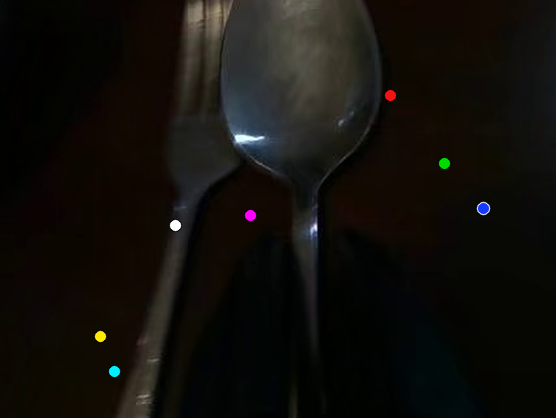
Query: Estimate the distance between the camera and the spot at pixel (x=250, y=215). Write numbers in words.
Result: eleven centimetres
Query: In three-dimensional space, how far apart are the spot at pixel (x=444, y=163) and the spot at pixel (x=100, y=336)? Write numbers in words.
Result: eight centimetres
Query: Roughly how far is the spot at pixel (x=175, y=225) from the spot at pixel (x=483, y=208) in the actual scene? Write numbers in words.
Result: seven centimetres
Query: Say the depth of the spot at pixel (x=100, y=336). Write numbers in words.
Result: ten centimetres
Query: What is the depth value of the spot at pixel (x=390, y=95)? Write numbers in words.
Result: twelve centimetres
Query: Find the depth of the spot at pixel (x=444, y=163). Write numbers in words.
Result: twelve centimetres
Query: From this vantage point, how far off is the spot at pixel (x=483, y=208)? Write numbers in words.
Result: eleven centimetres
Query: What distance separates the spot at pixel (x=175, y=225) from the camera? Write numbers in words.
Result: twelve centimetres
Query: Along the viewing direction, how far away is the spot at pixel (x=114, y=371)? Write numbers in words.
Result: ten centimetres
